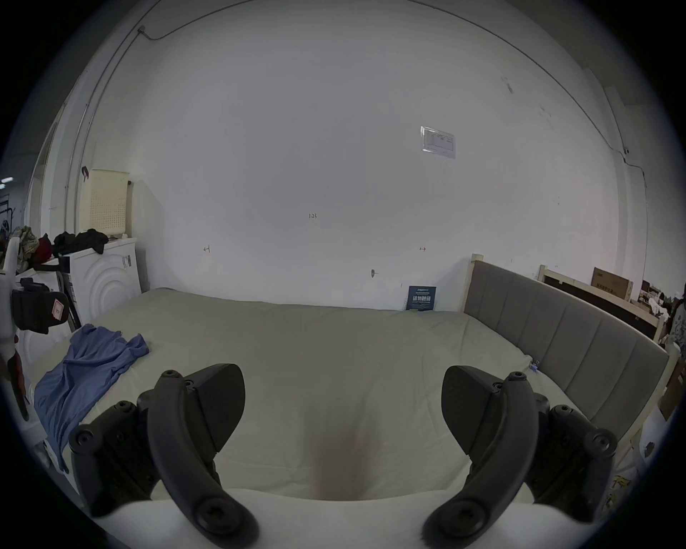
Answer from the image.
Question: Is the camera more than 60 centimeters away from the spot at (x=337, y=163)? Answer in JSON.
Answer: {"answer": true}

